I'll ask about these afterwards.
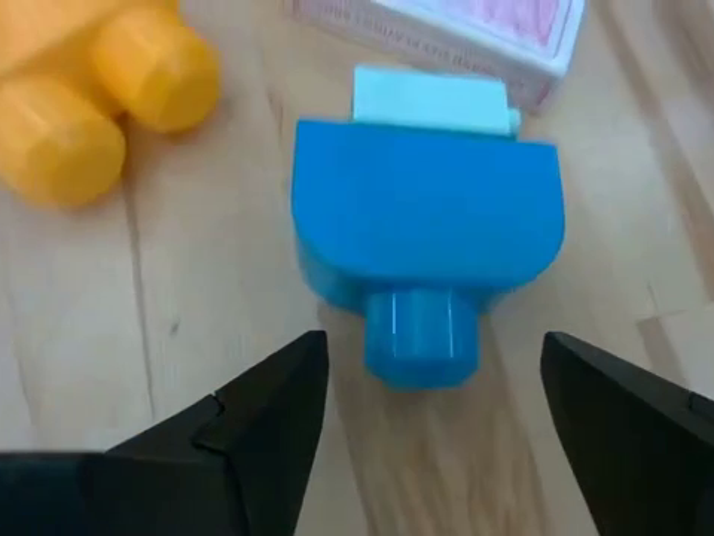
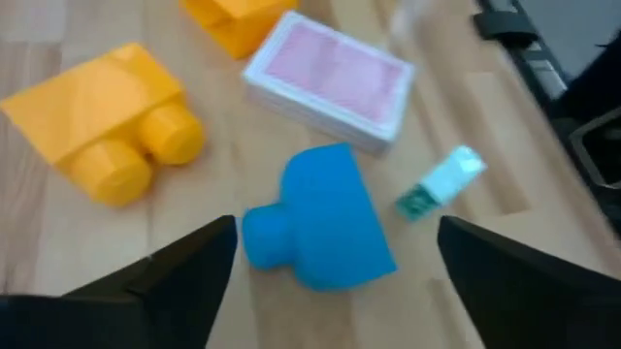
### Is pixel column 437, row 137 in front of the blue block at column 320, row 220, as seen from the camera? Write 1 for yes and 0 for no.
0

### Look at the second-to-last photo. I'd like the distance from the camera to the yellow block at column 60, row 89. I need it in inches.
Somewhere near 4.5 inches.

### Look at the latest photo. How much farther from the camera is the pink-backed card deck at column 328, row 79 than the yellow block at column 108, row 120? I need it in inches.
Estimated 2.0 inches.

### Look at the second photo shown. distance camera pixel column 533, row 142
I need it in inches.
Roughly 8.8 inches.

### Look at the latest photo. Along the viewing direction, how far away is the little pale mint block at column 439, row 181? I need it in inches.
That's 6.1 inches.

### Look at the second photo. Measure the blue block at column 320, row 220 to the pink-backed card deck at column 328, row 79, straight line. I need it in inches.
Somewhere around 3.7 inches.

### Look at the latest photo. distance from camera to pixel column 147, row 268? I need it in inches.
2.7 inches, roughly.

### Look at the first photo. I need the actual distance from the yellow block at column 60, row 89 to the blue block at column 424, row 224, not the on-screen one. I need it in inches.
I'd say 3.5 inches.

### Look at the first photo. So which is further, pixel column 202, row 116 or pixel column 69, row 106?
That's pixel column 202, row 116.

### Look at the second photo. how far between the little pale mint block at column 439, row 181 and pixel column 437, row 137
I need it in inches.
Roughly 2.5 inches in a straight line.

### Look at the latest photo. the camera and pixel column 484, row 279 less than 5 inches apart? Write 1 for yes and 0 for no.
1

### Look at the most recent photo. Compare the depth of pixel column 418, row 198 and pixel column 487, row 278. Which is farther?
The farther one is pixel column 418, row 198.

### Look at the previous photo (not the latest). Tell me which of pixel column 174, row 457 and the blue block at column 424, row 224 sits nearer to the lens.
The nearer one is pixel column 174, row 457.

